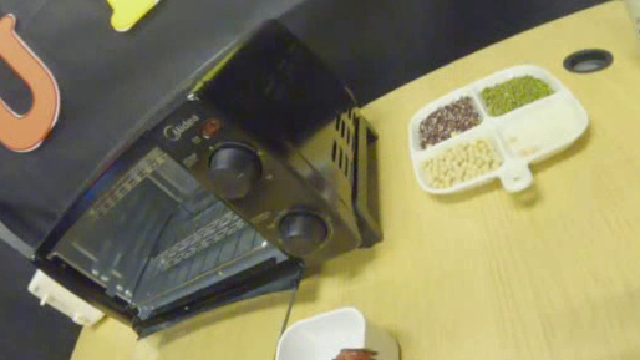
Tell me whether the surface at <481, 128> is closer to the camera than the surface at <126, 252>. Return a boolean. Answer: true
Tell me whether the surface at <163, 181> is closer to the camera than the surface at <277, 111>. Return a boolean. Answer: false
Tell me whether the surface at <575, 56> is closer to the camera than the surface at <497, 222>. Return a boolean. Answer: false
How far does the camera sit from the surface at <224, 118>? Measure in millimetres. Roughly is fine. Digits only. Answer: 239
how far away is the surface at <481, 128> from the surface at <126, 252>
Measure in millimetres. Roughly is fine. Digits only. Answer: 437
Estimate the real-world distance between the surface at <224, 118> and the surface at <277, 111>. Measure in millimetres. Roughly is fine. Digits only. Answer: 63
